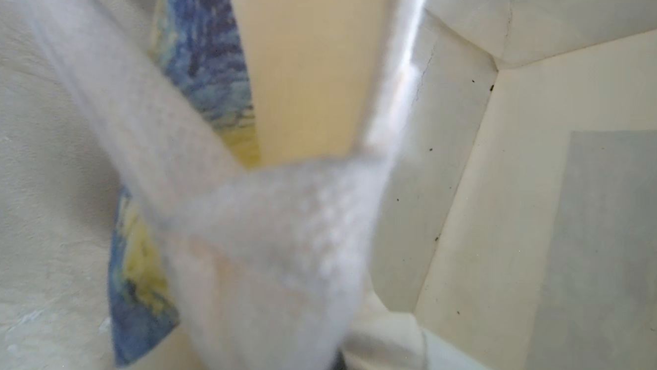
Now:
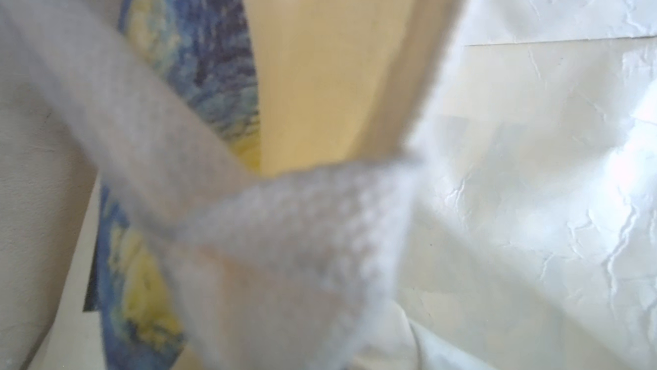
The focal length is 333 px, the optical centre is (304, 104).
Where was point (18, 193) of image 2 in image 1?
[80, 110]
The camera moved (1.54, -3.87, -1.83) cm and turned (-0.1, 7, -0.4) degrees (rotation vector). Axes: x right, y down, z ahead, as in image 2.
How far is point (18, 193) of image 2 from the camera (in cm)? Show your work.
In image 1: (80, 110)
Lens distortion: small
Corrected for the turn = (80, 110) rotated by (0.1, -7, 0.4) degrees = (15, 108)
Disparity in y = 108 - 193 = -85 px
Pixels from centre = 108 - 104 = 4 px
Depth = (focal length * move down - pixels from centre * move ahead) / disparity = (333 * (-3.87) - 4 * (-1.83)) / (-85) = (-1288.71 - (-7.32)) / (-85) = -1281.39 / (-85) = 15.1 cm
